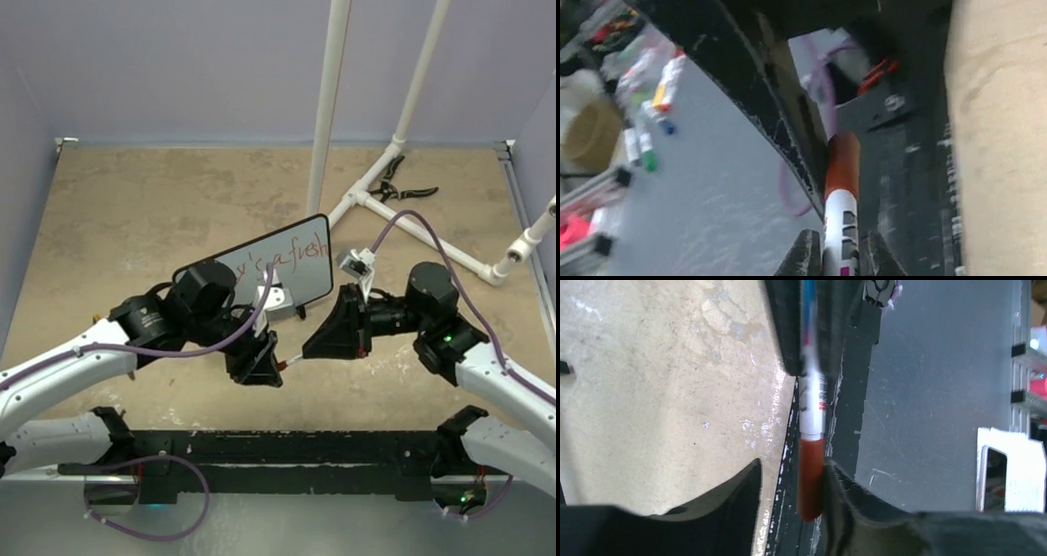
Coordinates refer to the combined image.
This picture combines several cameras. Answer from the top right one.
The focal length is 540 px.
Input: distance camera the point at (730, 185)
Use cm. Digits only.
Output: 60.0
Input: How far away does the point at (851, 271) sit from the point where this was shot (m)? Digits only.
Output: 0.133
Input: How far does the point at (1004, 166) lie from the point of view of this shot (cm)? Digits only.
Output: 37.4
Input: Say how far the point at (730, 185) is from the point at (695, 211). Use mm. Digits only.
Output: 60
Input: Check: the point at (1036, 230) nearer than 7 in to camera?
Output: No.
